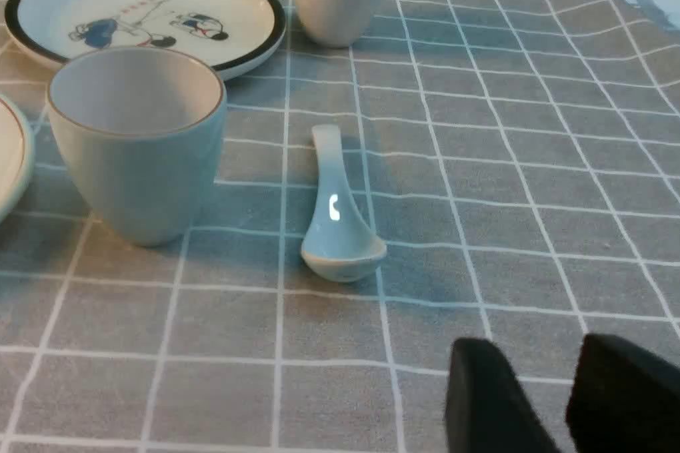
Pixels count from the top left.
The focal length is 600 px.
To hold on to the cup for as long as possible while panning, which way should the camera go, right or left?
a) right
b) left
b
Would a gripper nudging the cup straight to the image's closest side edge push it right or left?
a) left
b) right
a
